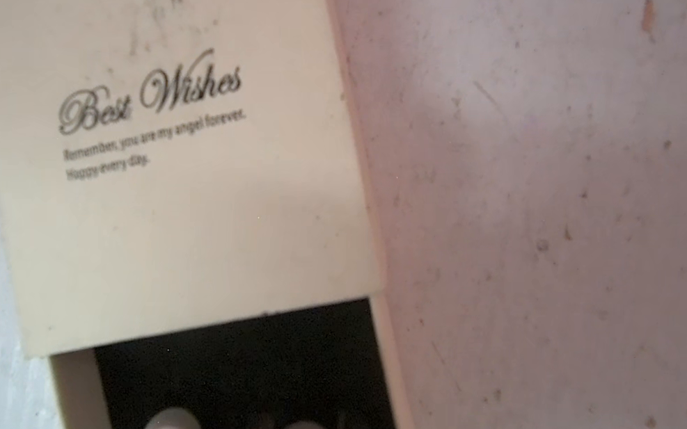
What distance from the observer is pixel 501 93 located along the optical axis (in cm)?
11.9

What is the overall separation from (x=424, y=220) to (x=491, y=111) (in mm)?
30

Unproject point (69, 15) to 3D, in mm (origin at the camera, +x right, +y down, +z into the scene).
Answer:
(-61, -41, 96)

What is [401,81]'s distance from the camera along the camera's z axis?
12.0 cm

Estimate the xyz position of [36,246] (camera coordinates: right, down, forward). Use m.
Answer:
(-0.069, 0.007, 0.100)

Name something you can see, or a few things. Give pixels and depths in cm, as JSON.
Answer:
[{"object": "drawer", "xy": [79, 409], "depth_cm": 10.9}]

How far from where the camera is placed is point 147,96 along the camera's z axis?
95 mm

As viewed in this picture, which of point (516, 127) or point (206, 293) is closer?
point (206, 293)

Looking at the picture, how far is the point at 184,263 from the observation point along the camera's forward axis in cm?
9.7

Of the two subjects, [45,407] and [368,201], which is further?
[45,407]

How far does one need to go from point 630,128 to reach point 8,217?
14.7cm

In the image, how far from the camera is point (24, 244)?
0.100 metres

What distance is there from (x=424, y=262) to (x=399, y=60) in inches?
1.93

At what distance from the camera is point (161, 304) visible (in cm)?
9.8

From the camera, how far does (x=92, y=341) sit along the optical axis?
100 millimetres

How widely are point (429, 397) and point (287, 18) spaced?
0.095 m

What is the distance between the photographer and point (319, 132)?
0.302 ft
